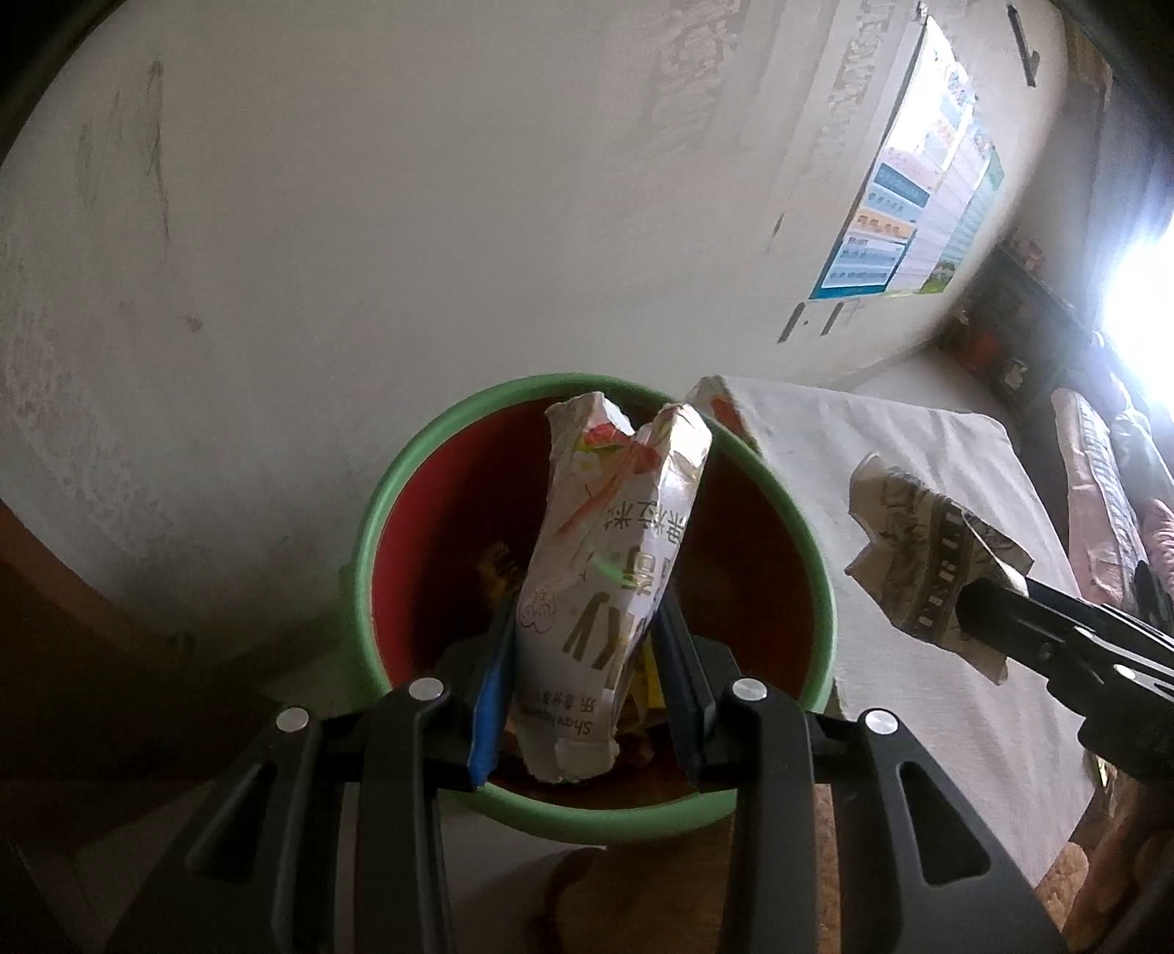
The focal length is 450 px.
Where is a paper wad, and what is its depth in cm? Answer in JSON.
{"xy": [621, 492], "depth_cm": 10.6}
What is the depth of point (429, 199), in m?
0.234
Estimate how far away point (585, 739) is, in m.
0.089
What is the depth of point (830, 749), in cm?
6.2
